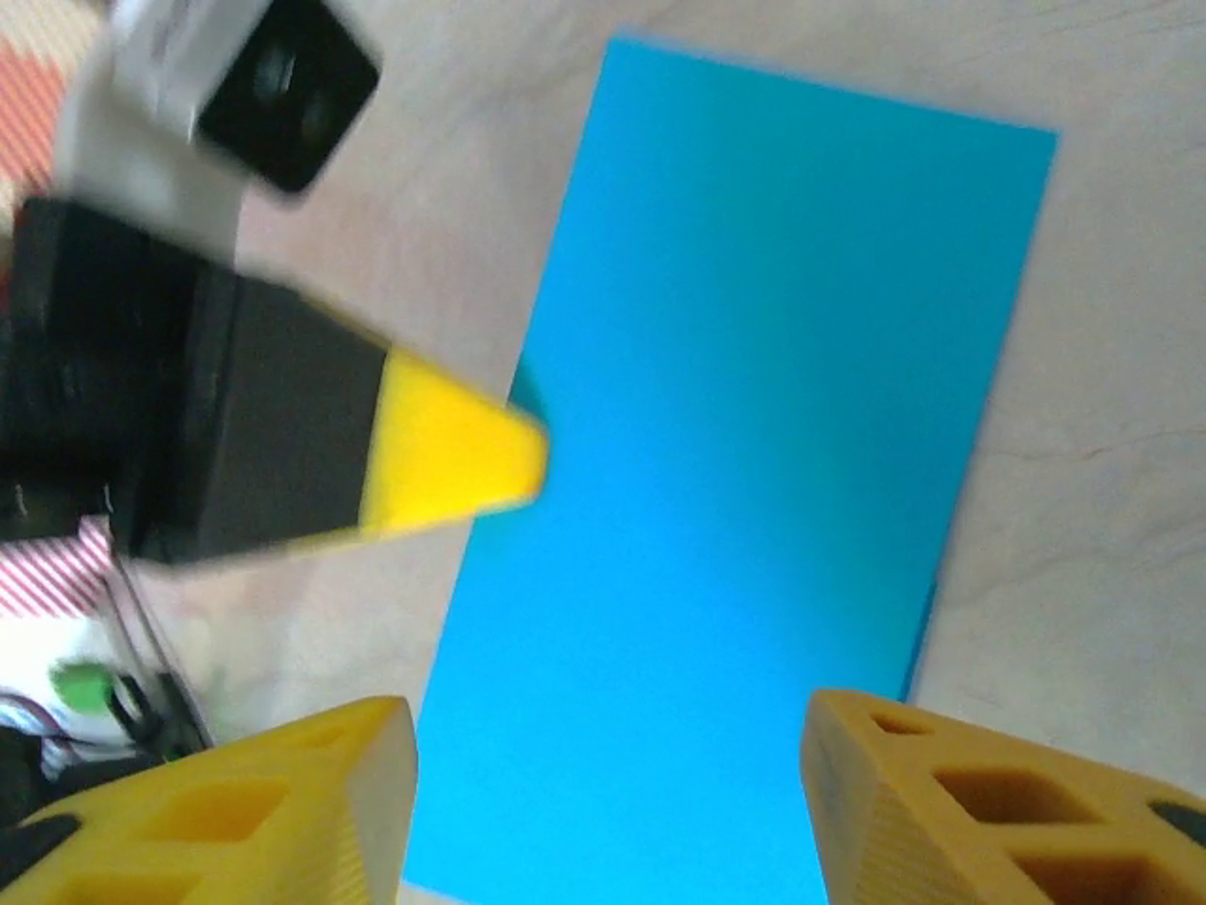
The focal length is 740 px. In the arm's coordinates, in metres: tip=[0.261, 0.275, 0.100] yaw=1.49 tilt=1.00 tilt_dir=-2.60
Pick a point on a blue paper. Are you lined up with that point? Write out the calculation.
Blue paper: pixel (777, 300)
Where the gripper would land, going straight down: (889, 708)
Offset right in the picture ≈ -0.001 m
Offset up in the picture ≈ 0.083 m
Picture right, in the arm's axes = (cos(yaw), sin(yaw)) = (cos(1.49), sin(1.49)) = (0.081, 0.997)
Picture up, in the arm's axes = (-sin(yaw), cos(yaw)) = (-0.997, 0.081)
Move = offset right × picture right + offset up × picture up = -0.001 × (0.081, 0.997) + 0.083 × (-0.997, 0.081) = (-0.083, 0.006) m
Goal = tip + move = (0.261, 0.275) + (-0.083, 0.006) = (0.178, 0.281) m
Length of the move = √((-0.083)² + 0.006²) = 0.083 m
Lined up (within 0.02 m)? 0.083 ≥ 0.02, so no
